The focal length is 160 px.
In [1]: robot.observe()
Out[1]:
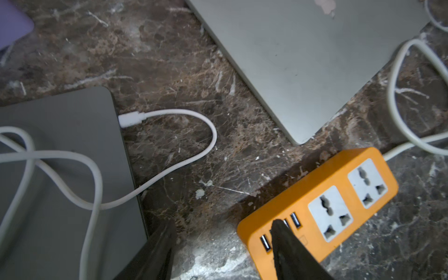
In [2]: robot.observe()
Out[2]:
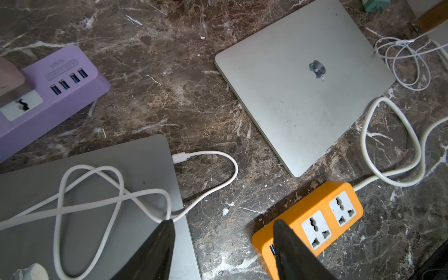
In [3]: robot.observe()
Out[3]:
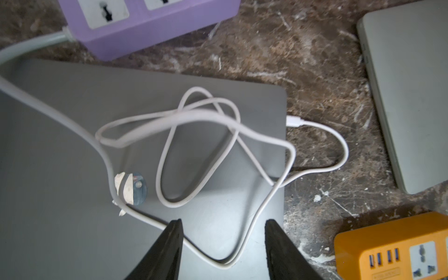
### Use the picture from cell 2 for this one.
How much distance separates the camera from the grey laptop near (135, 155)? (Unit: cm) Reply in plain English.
About 19.1 centimeters.

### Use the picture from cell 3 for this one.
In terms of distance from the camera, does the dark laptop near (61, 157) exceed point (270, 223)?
yes

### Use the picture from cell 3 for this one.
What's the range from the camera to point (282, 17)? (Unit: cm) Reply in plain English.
The depth is 18.6 centimeters.

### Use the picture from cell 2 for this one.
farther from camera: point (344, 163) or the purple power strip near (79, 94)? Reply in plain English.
Point (344, 163) sits farther back.

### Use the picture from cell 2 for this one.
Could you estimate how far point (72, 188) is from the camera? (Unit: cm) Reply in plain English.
Roughly 17.2 centimeters.

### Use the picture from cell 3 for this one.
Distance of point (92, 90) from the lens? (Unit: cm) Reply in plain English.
Close to 14.4 centimeters.

